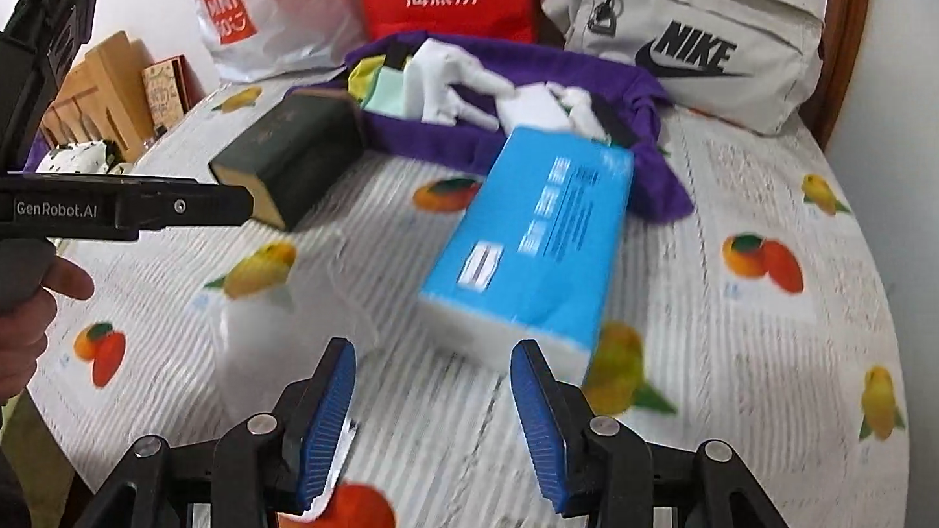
| the blue tissue pack span across | 84 millimeters |
| the purple cloth compared to the blue tissue pack, nearer | The blue tissue pack |
| viewer distance to the dark green tin | 289 millimeters |
| 3D distance between the tablecloth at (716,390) and the blue tissue pack at (528,240) | 150 millimeters |
